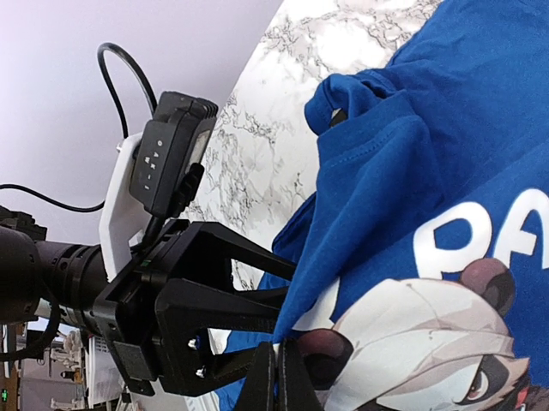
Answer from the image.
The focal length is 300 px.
the spot at (212, 80) camera depth: 48.5 cm
the spot at (278, 160) distance from viewpoint: 30.7 cm
the spot at (370, 126) distance from lens: 12.4 cm
